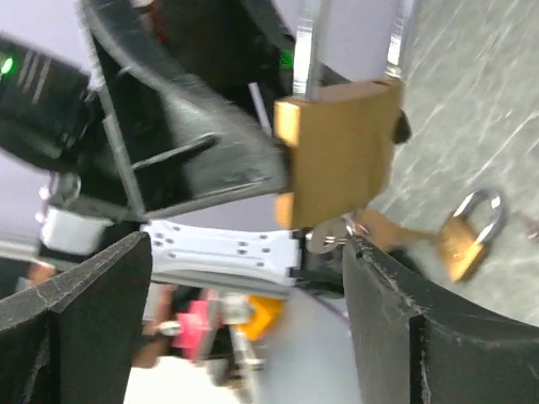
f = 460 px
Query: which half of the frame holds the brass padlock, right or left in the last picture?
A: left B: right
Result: B
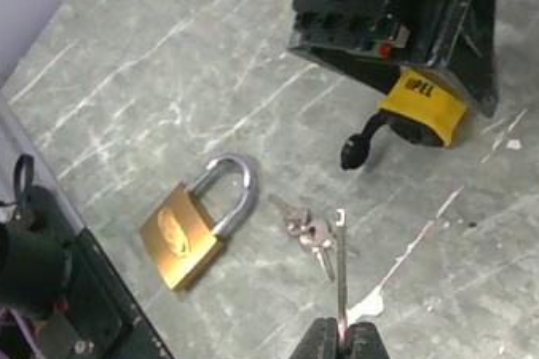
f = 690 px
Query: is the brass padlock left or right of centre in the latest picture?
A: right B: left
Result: B
